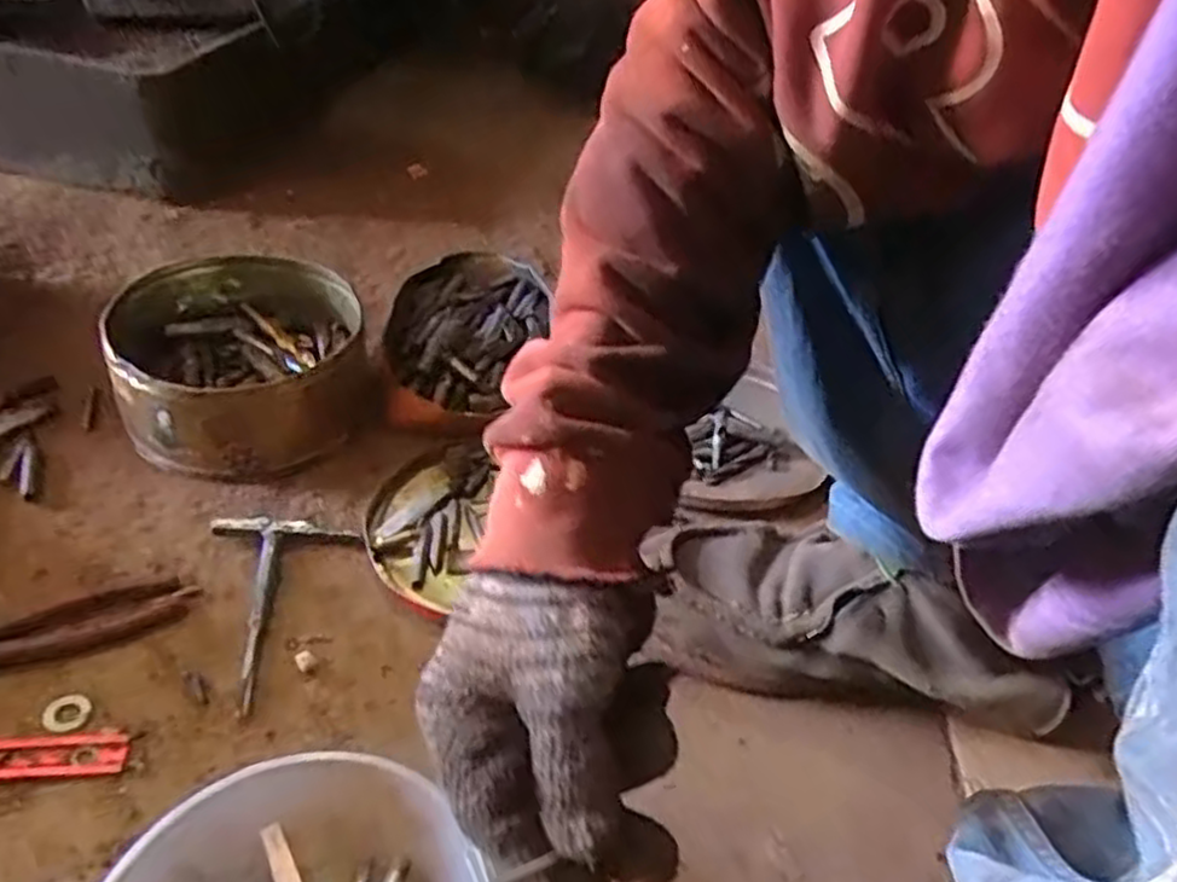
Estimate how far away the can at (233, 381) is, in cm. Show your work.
Edges: (105, 365), (367, 365)
Real size ≈ 20.9 cm
Apparent size = 367 − 105 = 262 px
Focal length ≈ 850 px
Depth = focal length × real size ÷ apparent size = 850 × 20.9 ÷ 262 = 67.8 cm
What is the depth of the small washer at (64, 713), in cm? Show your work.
Edges: (41, 713), (92, 713)
Real size ≈ 2.9 cm
Apparent size = 92 − 41 = 51 px
Depth = focal length × real size ÷ apparent size = 850 × 2.9 ÷ 51 = 48.3 cm
